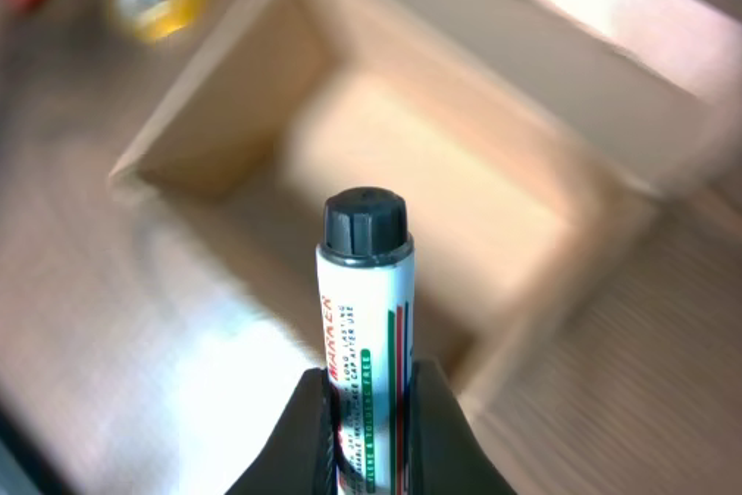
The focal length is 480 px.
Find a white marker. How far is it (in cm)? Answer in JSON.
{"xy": [365, 247], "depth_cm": 6.9}
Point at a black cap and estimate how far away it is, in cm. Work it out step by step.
Pixel: (365, 210)
Endpoints: (325, 221), (406, 221)
Apparent span = 406 − 325 = 81 px
True span ≈ 1.2 cm
Distance = focal length × true span / apparent span = 480 × 1.2 / 81 = 7.1 cm
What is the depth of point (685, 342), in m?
0.262
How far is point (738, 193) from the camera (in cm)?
26.5
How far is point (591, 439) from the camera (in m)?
0.265
